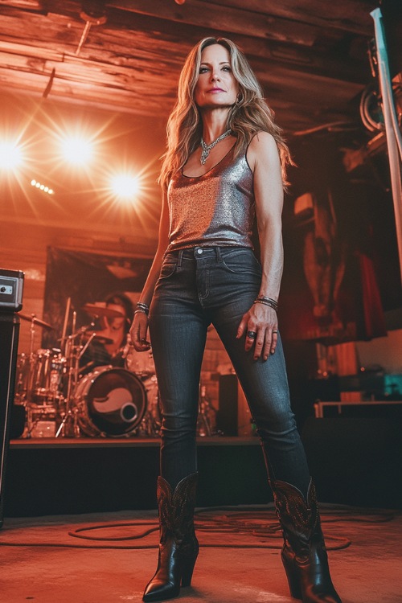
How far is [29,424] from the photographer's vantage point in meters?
5.66

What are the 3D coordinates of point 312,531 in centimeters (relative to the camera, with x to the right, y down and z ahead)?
(29, 60, 140)

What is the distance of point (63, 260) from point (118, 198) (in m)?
1.38

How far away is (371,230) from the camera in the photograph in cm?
411

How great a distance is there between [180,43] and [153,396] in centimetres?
400

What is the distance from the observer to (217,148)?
171 cm

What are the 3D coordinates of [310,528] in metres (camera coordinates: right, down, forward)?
(0.29, 0.60, 1.40)

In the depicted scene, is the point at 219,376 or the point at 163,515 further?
the point at 219,376

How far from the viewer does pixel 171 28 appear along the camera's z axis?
363 centimetres

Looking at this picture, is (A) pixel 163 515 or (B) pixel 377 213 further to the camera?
(B) pixel 377 213

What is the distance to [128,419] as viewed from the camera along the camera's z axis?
18.0ft

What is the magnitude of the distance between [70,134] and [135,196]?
2.02m

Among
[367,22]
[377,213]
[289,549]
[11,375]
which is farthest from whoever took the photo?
[377,213]

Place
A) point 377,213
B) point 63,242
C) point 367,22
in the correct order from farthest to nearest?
1. point 63,242
2. point 377,213
3. point 367,22

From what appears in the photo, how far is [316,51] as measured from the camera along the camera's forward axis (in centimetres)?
385

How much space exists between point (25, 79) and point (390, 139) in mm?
3180

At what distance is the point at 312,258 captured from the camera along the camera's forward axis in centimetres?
434

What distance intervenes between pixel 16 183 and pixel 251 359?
6254mm

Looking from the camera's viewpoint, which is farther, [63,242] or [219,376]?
[63,242]

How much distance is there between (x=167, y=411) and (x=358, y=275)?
2.91 metres

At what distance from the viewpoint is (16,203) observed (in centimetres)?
772

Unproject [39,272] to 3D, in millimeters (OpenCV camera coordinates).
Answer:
(-2450, -446, 8102)

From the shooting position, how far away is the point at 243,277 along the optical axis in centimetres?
155
